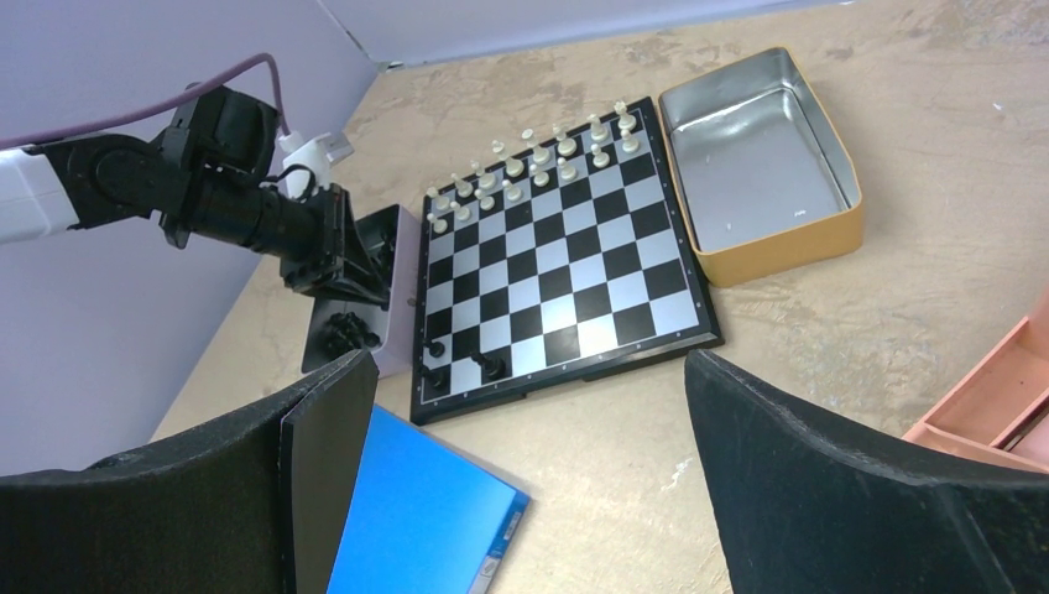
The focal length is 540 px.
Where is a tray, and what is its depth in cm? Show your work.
Position in the image: (766, 182)
Edges: (678, 187), (840, 142)
Apparent span = √((840 − 678)² + (187 − 142)²) = 168 px
Actual span ≈ 13.1 cm
Distance from the camera = focal length × actual span ÷ apparent span = 540 × 13.1 ÷ 168 = 42.1 cm
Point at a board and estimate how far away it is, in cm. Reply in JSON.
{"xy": [562, 284], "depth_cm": 47.9}
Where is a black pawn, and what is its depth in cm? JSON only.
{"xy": [492, 365], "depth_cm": 46.8}
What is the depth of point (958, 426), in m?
0.301
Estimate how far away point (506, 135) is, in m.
0.648
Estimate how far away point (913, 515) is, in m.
0.060
